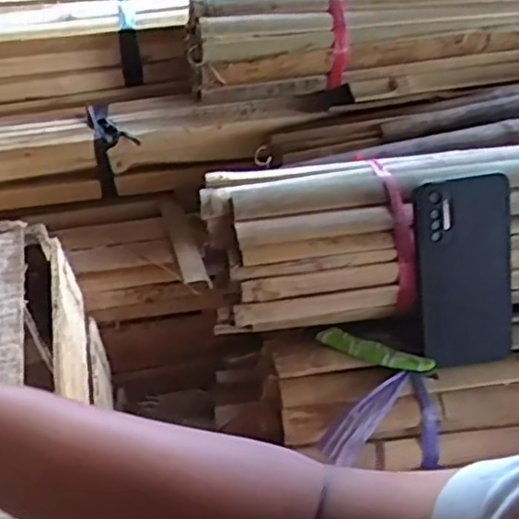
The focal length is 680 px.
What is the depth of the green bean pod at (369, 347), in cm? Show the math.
Edges: (317, 333), (432, 371)
True span across the line of sight ~ 10.5 cm
Apparent span = sqrt((432 - 317)**2 + (371 - 333)**2) = 121 px
Depth = focal length * true span / apparent span = 680 * 10.5 / 121 = 59.0 cm
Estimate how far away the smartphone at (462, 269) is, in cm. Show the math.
Edges: (457, 178), (470, 364)
True span across the line of sight ~ 16.0 cm
Apparent span = sqrt((470 - 457)**2 + (364 - 178)**2) = 186 px
Depth = focal length * true span / apparent span = 680 * 16.0 / 186 = 58.5 cm
